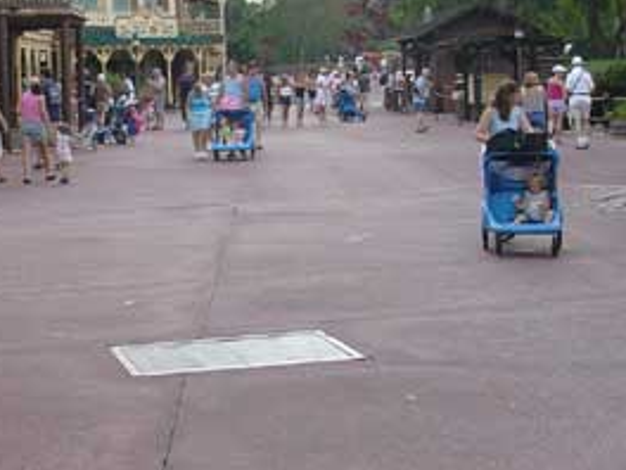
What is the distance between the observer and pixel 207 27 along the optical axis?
65.8 metres

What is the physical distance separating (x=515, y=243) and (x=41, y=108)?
9761 mm

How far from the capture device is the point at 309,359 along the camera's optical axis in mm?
8604

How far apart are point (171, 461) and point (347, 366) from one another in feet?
6.91

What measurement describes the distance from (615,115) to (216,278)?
68.0 feet

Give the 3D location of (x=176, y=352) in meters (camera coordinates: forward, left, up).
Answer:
(8.87, 0.85, -0.73)

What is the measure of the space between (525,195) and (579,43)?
4143cm

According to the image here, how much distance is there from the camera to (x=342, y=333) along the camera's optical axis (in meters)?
9.44

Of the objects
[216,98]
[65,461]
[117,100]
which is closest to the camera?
[65,461]

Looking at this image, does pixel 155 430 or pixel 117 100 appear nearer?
pixel 155 430

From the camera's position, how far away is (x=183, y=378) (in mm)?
8167

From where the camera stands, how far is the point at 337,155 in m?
26.7

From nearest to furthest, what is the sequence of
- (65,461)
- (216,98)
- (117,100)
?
1. (65,461)
2. (216,98)
3. (117,100)

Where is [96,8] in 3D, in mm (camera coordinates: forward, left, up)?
(63115, 9783, 10206)

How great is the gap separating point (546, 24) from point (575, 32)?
5.96m

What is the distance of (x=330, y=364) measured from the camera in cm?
848

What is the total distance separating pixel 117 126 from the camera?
105 feet

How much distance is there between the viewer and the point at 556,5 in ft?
160

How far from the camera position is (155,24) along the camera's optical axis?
203ft

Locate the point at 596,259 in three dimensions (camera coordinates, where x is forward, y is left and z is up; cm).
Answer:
(1284, -250, -21)

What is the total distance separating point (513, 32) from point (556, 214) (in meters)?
25.5
